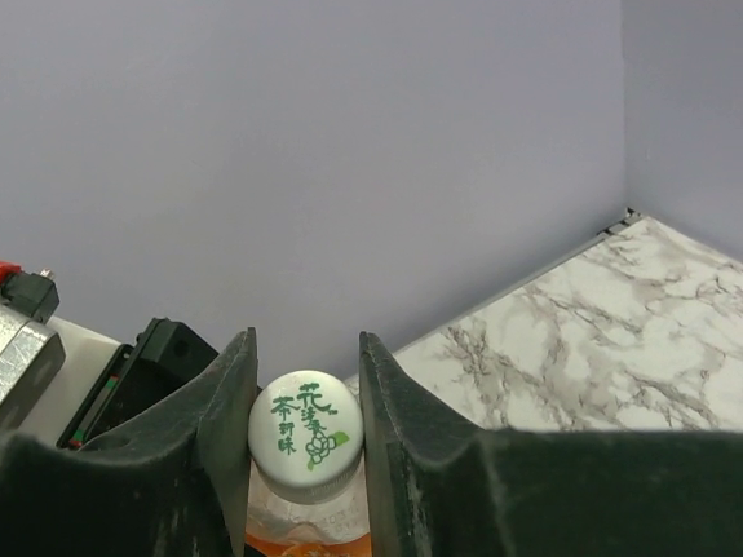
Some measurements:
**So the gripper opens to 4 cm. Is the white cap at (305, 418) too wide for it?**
no

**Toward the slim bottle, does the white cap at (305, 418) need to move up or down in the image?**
down

